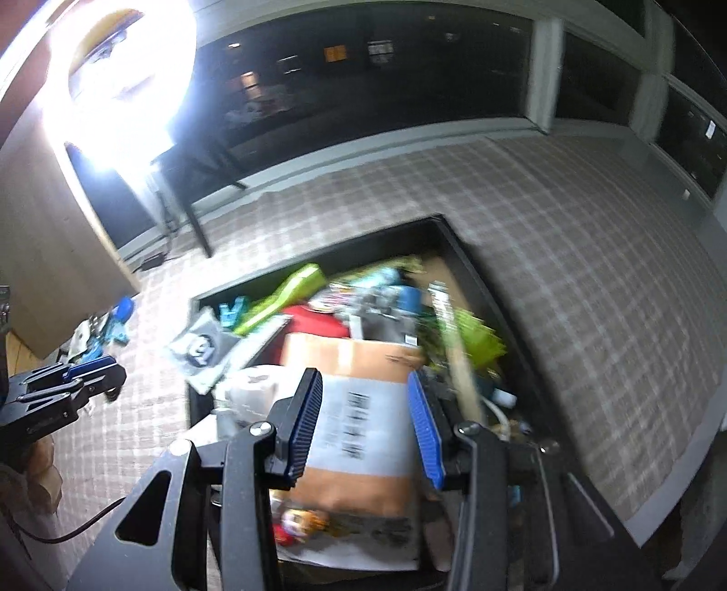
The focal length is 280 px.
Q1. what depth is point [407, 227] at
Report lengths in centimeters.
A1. 29.5 centimeters

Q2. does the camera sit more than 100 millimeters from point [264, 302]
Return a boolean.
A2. True

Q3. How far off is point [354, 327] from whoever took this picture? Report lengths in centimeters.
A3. 21.9 centimeters

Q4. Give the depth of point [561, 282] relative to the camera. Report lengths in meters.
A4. 0.274 meters

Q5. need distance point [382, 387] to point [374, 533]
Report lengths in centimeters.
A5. 12.1 centimeters

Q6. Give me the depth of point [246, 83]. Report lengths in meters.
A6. 0.319 meters

